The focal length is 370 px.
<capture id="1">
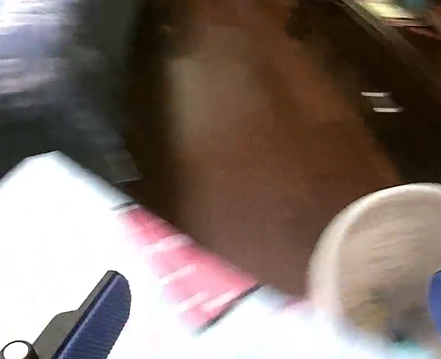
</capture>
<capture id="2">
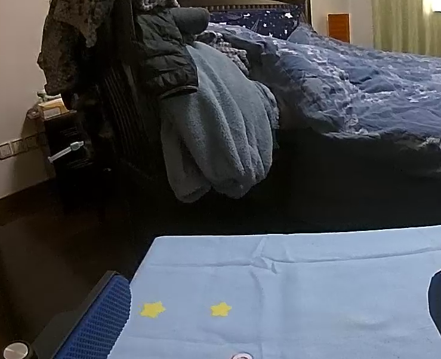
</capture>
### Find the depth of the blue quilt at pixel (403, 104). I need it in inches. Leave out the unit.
33.7

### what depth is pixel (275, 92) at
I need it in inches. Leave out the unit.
38.3

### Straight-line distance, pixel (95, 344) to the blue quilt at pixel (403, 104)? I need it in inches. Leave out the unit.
37.3

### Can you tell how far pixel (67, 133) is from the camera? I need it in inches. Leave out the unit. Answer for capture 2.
66.2

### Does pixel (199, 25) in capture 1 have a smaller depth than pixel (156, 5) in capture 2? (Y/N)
N.

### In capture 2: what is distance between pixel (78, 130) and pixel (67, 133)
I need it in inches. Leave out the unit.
2.6

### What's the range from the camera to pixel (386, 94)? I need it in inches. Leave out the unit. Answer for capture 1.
31.4

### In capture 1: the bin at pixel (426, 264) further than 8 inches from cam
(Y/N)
Y.

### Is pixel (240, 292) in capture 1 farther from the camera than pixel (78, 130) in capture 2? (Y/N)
N.

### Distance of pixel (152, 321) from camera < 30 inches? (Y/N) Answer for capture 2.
Y.

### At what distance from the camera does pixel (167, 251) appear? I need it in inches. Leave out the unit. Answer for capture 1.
9.4

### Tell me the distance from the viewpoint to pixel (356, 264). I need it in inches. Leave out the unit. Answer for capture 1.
16.2

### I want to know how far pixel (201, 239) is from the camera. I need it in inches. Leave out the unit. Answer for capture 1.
33.2

